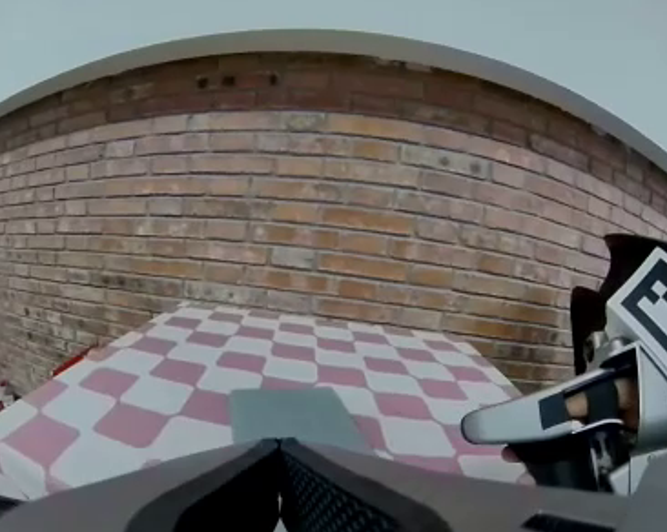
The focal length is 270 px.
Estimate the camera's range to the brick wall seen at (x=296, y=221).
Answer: approx. 27.6 inches
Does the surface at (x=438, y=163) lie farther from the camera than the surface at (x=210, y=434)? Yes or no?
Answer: yes
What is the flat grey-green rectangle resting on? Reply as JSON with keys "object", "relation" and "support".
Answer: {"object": "flat grey-green rectangle", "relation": "on", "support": "tablecloth"}
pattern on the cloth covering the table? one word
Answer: Checkered
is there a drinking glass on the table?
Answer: No, there's no drinking glass on the table.
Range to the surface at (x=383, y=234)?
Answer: approx. 28.1 inches
